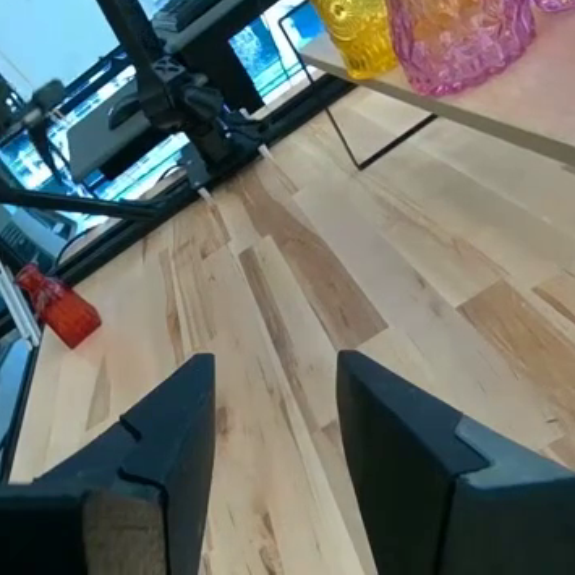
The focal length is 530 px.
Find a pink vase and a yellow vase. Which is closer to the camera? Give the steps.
Pink vase: pixel (464, 31), depth ≈ 26.4 cm
Yellow vase: pixel (366, 55), depth ≈ 35.5 cm
Comparison: 26.4 < 35.5
Closer to the camera: pink vase
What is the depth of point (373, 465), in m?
0.083
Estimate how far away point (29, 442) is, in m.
0.570
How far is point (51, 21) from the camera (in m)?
3.169
